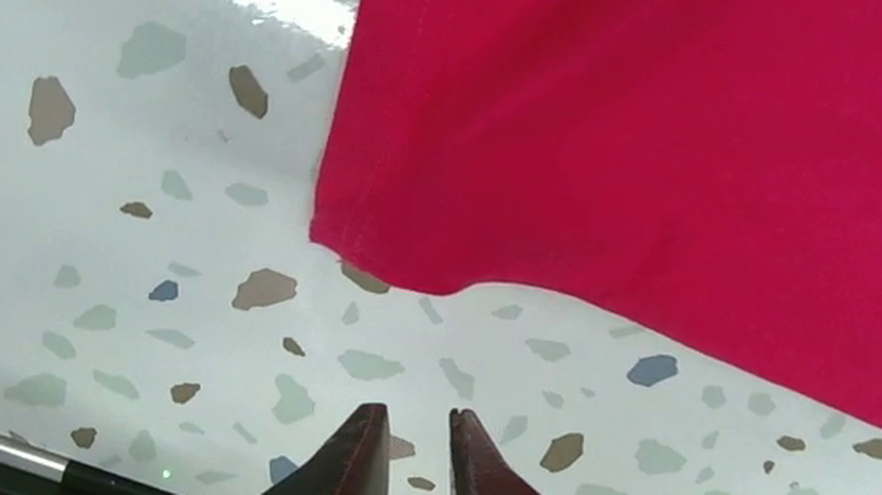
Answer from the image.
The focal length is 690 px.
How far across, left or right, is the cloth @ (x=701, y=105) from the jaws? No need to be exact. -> right by 7cm
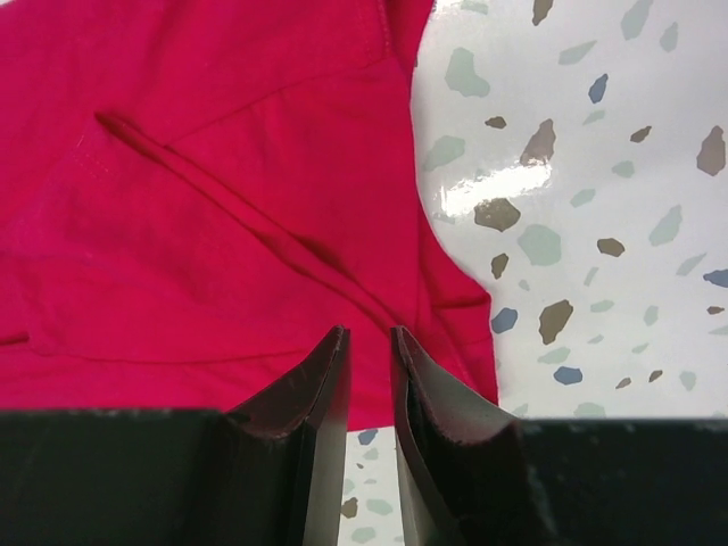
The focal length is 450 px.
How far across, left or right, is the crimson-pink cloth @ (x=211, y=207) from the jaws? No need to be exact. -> left by 8cm
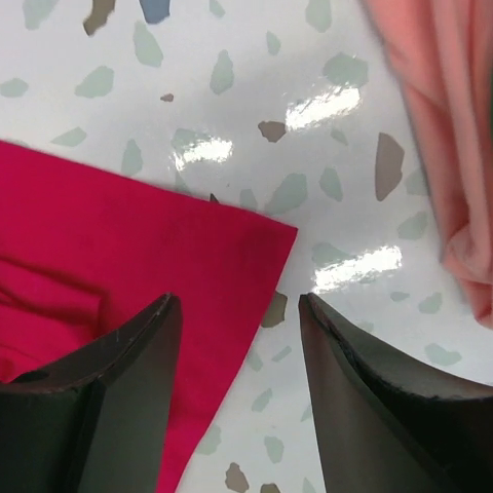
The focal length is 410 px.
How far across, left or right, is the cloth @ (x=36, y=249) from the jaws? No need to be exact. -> left by 9cm
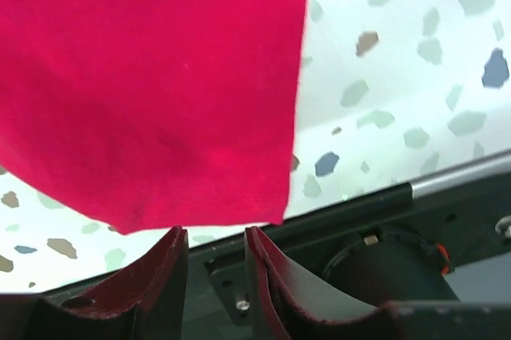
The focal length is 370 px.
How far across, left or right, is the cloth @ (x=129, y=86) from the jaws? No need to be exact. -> left by 4cm
